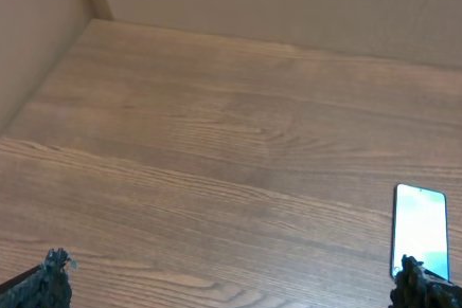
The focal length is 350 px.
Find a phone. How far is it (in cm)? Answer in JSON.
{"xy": [420, 206], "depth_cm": 53.5}
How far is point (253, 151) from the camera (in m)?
0.605
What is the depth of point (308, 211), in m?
0.538
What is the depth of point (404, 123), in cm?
63.6
